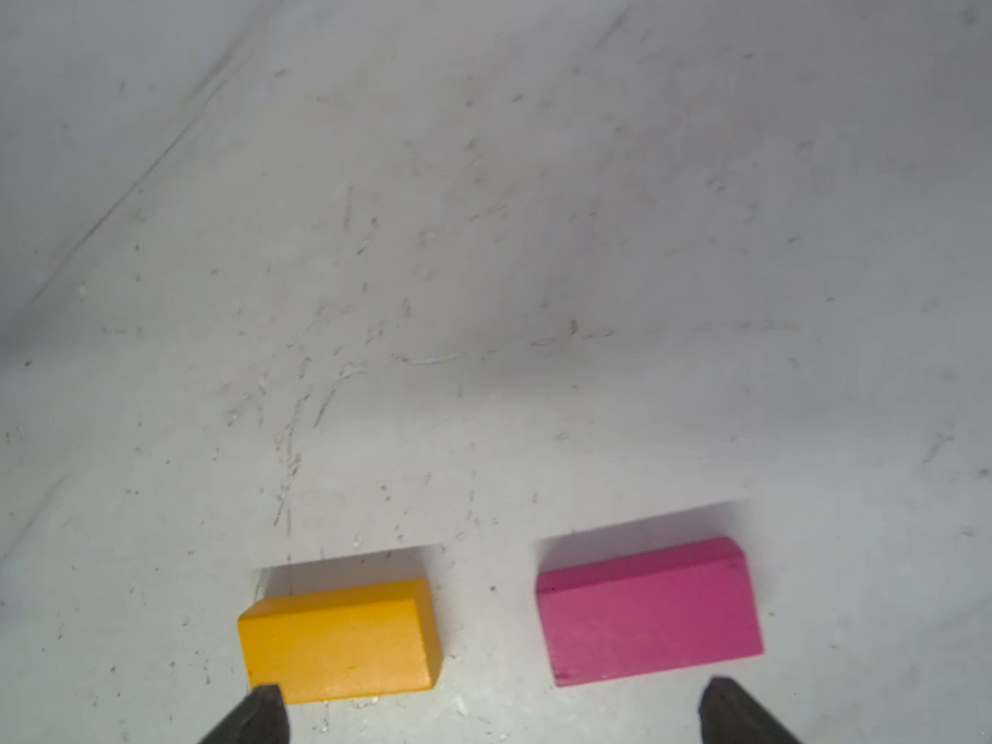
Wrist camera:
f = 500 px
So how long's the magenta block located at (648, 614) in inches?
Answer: About 2.4 inches.
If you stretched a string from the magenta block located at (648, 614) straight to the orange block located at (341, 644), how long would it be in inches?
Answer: About 3.7 inches.
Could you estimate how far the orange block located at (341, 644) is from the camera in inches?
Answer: About 6.2 inches.
